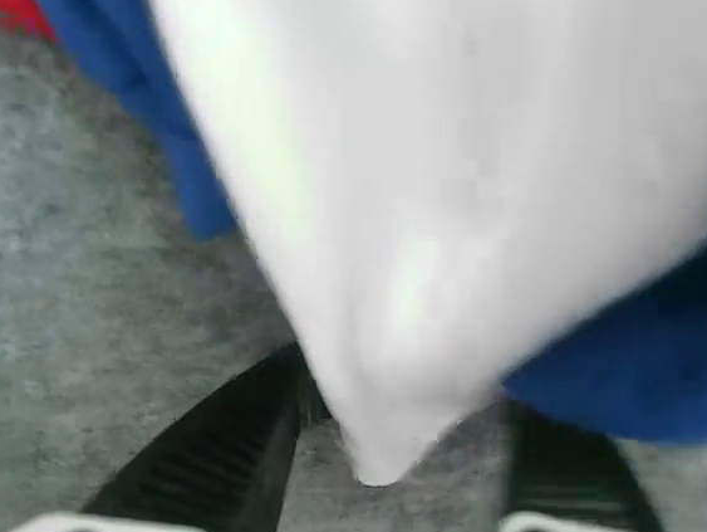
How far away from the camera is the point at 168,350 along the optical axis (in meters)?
0.12

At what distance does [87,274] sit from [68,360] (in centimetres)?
2.0

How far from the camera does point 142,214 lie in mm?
104

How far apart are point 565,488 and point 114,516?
64 millimetres

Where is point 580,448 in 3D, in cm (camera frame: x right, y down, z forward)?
(3.8, 3.0, 9.3)

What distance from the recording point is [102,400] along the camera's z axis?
0.12m

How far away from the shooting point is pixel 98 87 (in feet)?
0.31

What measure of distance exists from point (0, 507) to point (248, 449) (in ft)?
0.26

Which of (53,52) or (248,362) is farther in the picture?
(248,362)

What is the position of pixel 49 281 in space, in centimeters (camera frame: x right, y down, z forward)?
(-5.7, 0.3, 10.9)

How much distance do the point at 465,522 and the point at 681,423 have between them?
0.253ft

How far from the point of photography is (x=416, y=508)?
13.4 centimetres

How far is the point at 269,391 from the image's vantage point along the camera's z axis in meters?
0.11

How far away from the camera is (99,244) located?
4.18 inches

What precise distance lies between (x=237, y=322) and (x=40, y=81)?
0.177 feet

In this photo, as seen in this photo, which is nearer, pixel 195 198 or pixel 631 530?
pixel 631 530

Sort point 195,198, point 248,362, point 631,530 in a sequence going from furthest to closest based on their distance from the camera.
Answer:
point 248,362 → point 195,198 → point 631,530

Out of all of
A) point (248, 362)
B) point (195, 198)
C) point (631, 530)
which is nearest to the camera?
point (631, 530)

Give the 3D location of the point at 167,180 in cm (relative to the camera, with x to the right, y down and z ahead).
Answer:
(-3.3, -1.5, 10.1)

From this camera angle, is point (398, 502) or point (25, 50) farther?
point (398, 502)

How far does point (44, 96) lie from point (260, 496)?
7.4cm

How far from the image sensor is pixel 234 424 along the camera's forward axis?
0.10m

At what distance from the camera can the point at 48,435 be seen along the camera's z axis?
0.12m
